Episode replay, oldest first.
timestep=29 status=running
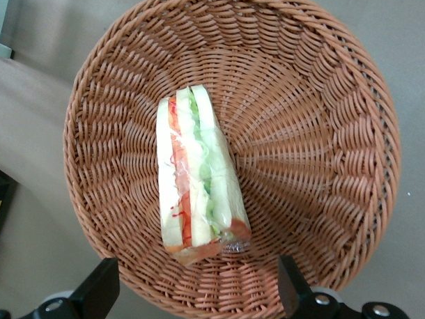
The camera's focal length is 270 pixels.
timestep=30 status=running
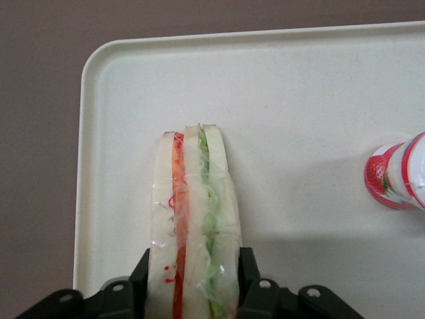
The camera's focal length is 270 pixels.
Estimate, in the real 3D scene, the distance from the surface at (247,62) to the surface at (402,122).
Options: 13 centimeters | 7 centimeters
13 centimeters

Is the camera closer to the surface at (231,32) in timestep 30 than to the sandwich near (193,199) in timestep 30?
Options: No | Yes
No

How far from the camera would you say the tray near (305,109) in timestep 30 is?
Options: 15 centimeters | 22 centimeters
22 centimeters

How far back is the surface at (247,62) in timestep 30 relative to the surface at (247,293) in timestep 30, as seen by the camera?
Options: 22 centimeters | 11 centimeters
11 centimeters

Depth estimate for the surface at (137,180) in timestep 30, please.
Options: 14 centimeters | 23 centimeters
23 centimeters

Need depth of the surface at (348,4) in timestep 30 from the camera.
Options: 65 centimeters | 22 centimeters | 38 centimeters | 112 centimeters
22 centimeters

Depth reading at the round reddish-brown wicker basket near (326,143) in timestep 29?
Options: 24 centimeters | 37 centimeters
24 centimeters

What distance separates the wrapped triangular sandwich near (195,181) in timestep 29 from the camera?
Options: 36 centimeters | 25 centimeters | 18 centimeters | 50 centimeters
18 centimeters

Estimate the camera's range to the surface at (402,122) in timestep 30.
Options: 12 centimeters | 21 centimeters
21 centimeters

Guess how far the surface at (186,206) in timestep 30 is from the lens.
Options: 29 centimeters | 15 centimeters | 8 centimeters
15 centimeters

